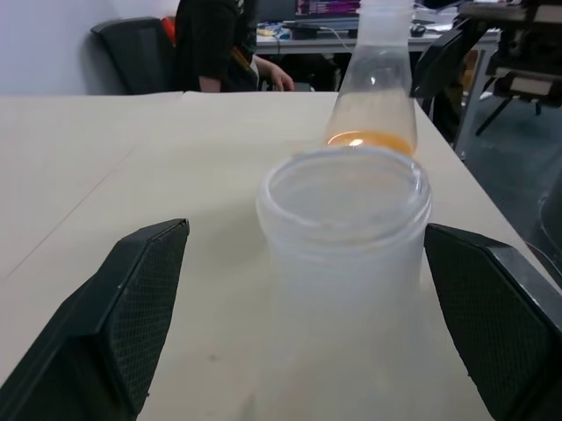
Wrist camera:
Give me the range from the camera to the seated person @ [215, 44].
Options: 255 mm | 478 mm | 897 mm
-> 897 mm
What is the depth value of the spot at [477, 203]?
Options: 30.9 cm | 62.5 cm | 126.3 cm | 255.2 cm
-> 30.9 cm
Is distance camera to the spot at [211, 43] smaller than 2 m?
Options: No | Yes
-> Yes
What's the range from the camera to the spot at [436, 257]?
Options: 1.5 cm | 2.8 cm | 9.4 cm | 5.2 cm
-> 9.4 cm
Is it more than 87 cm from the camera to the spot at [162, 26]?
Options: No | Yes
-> Yes
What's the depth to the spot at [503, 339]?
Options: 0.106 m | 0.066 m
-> 0.066 m
